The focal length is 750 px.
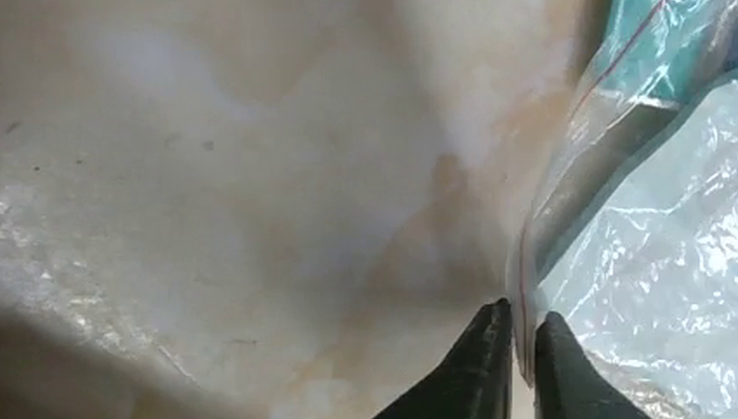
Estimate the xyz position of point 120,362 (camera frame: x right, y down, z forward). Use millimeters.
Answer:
(-44, 28, 146)

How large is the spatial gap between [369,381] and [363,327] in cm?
1.2

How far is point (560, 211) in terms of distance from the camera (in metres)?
0.148

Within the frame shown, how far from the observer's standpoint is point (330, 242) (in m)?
0.144

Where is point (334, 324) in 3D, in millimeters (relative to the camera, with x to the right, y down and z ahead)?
(-6, 22, 149)

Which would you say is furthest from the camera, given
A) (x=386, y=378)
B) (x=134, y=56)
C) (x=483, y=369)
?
(x=386, y=378)

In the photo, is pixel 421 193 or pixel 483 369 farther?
pixel 421 193

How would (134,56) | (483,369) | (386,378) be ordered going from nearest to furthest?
1. (483,369)
2. (134,56)
3. (386,378)

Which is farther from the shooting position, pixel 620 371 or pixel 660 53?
pixel 620 371

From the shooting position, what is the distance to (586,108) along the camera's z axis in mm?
142

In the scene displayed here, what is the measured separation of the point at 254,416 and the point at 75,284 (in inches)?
1.62

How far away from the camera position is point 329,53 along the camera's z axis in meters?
0.133

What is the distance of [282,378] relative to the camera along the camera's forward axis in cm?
15.1

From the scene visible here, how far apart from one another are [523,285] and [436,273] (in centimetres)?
1.8

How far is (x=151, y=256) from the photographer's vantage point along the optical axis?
5.52 inches

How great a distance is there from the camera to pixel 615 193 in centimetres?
14.3

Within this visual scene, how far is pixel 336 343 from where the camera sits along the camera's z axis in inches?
5.93

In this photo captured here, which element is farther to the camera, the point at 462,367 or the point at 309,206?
the point at 309,206

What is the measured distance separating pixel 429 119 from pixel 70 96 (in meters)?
0.058

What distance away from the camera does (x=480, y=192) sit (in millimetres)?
145

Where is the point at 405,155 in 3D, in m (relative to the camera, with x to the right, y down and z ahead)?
(0.007, -0.010, 0.140)
